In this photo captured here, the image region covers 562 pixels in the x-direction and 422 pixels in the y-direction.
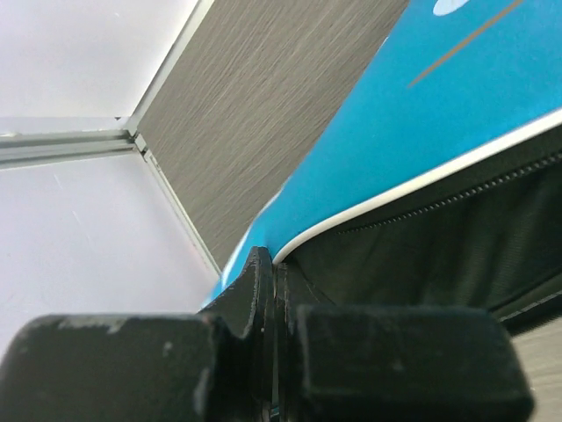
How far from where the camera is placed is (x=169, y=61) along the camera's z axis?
44.0 centimetres

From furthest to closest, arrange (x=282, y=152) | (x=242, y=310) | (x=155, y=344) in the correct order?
1. (x=282, y=152)
2. (x=242, y=310)
3. (x=155, y=344)

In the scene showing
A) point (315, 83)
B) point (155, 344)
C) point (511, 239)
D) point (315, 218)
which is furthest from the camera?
point (315, 83)

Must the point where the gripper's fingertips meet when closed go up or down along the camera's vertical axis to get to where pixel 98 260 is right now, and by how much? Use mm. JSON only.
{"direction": "down", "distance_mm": 45}

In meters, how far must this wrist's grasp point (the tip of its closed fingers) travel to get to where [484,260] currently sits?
0.210

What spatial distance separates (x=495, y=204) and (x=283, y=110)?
0.215 metres

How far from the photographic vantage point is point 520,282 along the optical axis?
0.268m

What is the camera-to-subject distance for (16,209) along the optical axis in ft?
1.364

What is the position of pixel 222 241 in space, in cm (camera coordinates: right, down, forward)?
(-7.9, 3.8, 46.0)

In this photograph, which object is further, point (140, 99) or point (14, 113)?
point (140, 99)

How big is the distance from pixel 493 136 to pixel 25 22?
1.370 ft

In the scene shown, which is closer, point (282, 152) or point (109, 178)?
point (282, 152)

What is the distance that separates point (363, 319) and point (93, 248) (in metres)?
0.498

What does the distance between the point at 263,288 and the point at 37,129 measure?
19.28 inches

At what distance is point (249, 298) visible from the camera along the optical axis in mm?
90

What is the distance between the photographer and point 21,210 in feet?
1.374

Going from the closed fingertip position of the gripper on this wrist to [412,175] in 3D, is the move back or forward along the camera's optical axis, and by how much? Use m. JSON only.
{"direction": "back", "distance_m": 0.051}

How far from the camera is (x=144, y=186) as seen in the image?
1.836 feet

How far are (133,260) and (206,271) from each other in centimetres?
11.9

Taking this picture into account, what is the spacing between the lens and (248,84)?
377mm

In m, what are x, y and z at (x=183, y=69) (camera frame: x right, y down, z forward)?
(-0.123, -0.178, 0.427)

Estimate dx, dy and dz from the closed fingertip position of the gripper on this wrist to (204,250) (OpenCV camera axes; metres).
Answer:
(-0.107, 0.034, 0.340)

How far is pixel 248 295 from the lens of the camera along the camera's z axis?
9.1cm

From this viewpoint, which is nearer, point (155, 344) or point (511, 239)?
point (155, 344)

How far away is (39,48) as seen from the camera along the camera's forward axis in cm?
35.8

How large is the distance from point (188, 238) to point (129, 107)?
0.220m

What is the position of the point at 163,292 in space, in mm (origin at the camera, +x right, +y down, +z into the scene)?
(-170, 114, 495)
